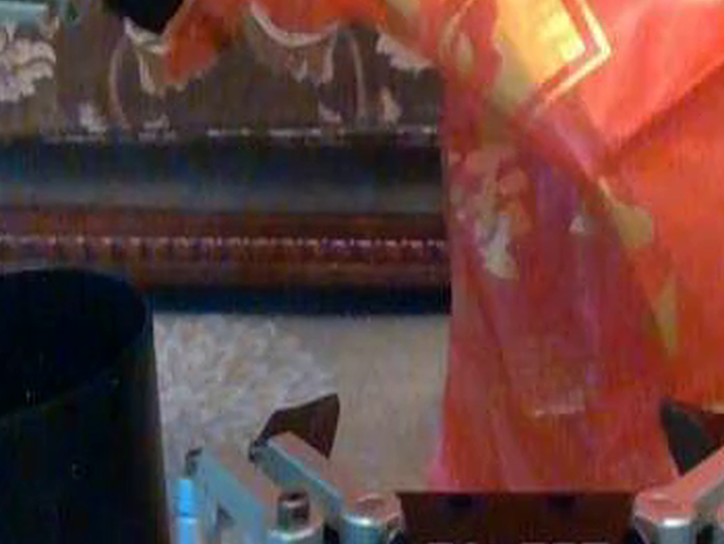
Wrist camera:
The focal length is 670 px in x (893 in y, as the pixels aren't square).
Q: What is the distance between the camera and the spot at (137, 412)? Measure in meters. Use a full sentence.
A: The depth at the spot at (137, 412) is 0.563m.
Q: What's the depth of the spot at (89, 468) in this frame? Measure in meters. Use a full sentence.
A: The spot at (89, 468) appears at a camera distance of 0.536m.
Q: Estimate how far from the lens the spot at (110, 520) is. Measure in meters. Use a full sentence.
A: Looking through the camera, the spot at (110, 520) is about 0.558m away.
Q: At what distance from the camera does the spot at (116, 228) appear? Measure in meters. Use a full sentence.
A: From the lens, the spot at (116, 228) is about 1.067m away.
